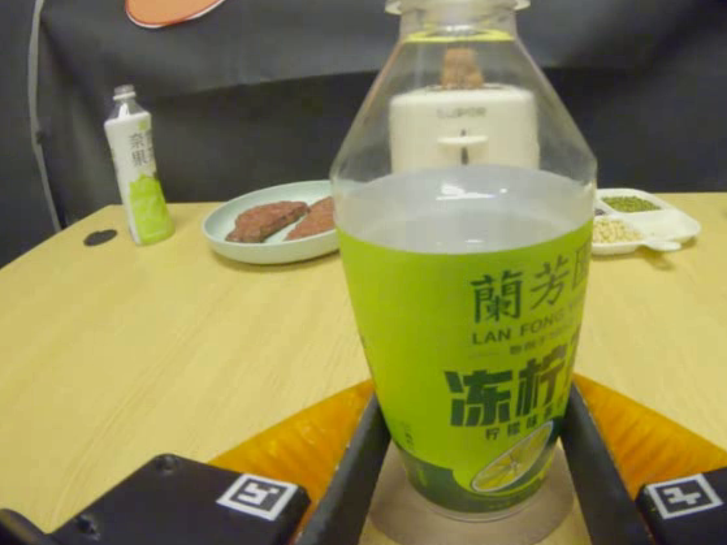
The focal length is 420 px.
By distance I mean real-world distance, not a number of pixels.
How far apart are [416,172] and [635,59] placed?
0.615m

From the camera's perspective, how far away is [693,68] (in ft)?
1.360

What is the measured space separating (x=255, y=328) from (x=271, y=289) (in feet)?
0.206

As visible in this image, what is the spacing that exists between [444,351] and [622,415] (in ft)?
0.225

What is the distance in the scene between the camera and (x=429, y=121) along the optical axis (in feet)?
0.242

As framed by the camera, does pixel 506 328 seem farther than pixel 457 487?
No

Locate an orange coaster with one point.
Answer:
(472, 533)

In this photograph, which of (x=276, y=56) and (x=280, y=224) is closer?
(x=280, y=224)

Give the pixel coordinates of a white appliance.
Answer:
(462, 120)

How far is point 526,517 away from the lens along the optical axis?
0.439 feet

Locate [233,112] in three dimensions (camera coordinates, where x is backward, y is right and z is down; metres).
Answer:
(-0.603, -0.224, -0.276)

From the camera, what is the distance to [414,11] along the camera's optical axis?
7.5cm

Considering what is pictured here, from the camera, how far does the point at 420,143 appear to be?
0.075 metres

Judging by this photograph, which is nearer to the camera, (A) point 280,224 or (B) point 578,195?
(B) point 578,195

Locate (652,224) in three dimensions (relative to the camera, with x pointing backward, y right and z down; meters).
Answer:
(-0.335, 0.277, -0.048)

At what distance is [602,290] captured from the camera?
0.914 feet

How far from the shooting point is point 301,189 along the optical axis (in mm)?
531

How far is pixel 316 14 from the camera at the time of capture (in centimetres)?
50.8

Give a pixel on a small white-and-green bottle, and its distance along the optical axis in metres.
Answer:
(137,165), 0.428 metres

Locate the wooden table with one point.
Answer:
(129, 355)

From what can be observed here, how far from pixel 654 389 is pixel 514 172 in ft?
0.641
